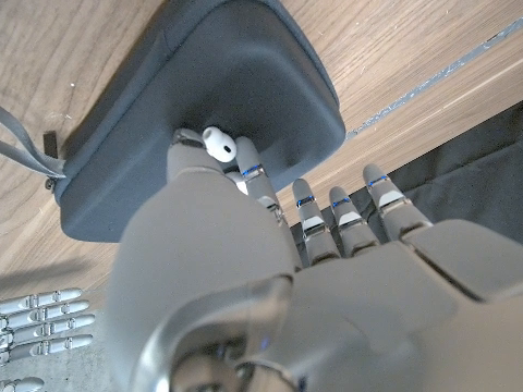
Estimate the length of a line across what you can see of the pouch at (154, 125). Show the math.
Physical size ≈ 21.0 cm
Edge pixels: (46, 174), (316, 54)
Size in the image = √((316 − 46)² + (174 − 54)²) = 295 px
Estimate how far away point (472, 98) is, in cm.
38.8
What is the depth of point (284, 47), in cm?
12.6
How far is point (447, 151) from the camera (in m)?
0.53
